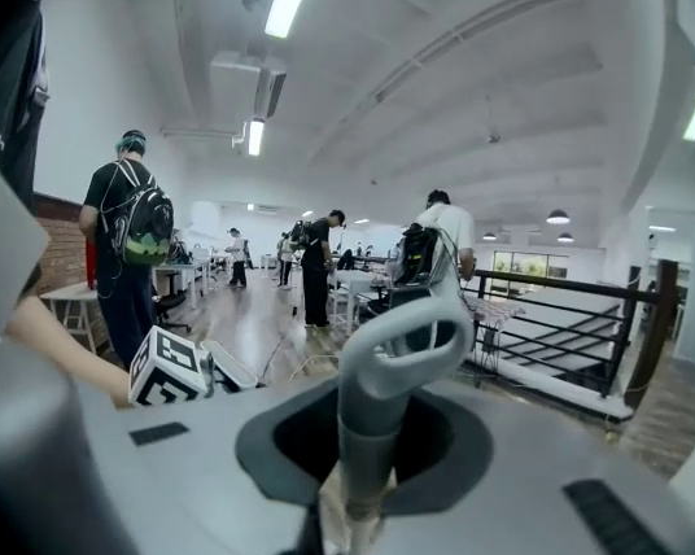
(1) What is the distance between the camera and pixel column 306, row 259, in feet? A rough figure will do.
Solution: 8 ft
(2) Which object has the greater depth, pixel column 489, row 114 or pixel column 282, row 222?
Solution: pixel column 282, row 222
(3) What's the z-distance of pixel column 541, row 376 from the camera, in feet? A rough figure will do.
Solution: 4 ft
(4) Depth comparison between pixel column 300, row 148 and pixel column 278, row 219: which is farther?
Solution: pixel column 278, row 219
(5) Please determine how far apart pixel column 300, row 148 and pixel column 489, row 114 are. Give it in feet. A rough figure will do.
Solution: 12 ft
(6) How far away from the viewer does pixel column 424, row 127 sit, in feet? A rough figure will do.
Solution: 10 ft
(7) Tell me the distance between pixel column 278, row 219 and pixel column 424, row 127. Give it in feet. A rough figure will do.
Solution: 13 ft
